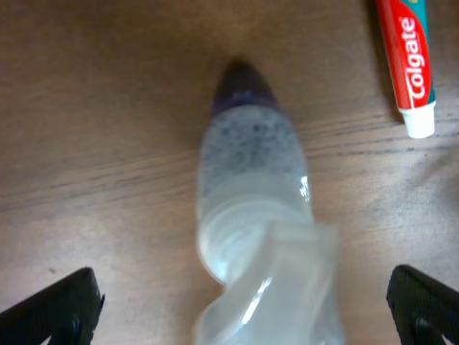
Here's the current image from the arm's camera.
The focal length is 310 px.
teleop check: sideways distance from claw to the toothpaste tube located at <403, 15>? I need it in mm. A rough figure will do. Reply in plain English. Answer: 88 millimeters to the right.
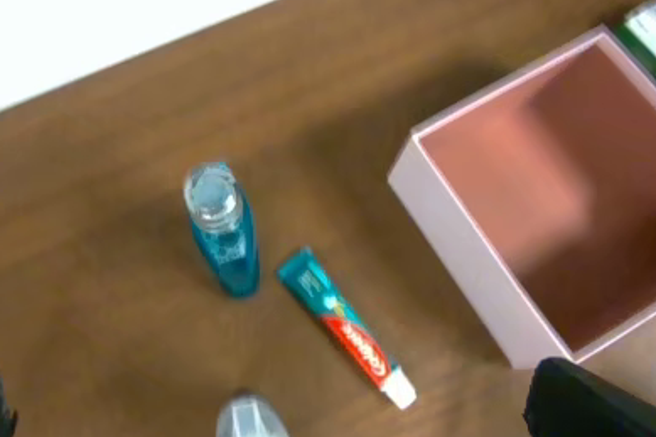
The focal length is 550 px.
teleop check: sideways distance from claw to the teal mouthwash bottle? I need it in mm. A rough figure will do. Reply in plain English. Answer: 29 millimeters to the left.
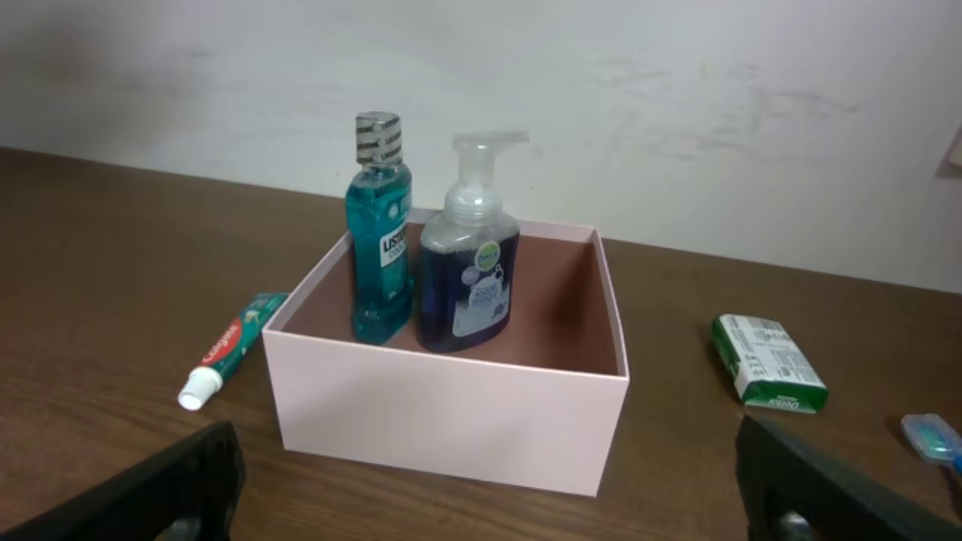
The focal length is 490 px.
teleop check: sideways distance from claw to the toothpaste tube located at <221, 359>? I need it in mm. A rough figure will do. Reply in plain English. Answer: 182 millimeters to the left.
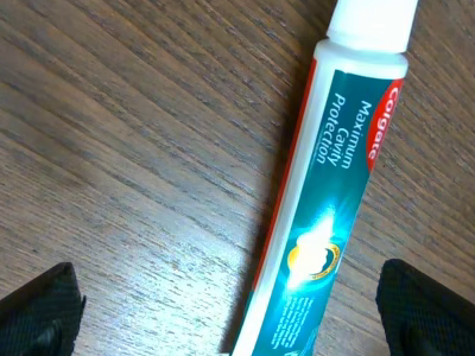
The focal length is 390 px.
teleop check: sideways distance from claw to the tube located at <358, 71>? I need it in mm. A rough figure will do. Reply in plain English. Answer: 29 millimeters to the right.
